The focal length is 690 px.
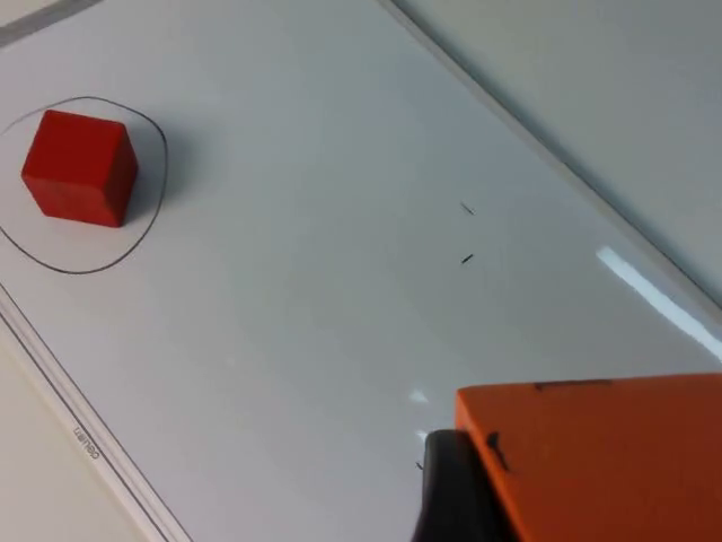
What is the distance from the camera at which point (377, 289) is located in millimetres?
467

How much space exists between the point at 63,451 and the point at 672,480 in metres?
0.38

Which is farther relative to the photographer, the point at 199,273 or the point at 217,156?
the point at 217,156

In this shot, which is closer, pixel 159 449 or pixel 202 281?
pixel 159 449

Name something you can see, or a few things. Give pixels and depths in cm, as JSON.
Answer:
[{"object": "red cube", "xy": [80, 167], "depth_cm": 41.7}]

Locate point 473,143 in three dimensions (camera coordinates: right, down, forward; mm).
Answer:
(83, -107, 531)

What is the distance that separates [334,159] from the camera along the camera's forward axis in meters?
0.51

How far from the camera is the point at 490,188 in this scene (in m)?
0.52

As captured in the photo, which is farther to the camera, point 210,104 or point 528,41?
point 528,41

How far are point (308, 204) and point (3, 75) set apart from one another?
0.24 m

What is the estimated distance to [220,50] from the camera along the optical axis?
0.54 metres

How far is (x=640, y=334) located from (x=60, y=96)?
1.447ft

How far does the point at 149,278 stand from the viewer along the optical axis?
1.475 feet

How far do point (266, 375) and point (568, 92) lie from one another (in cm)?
34.6

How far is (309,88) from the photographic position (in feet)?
1.75

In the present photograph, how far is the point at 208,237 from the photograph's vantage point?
0.47 meters

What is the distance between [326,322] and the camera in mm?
452

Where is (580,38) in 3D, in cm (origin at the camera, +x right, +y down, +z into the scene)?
(18.6, -21.1, 60.4)
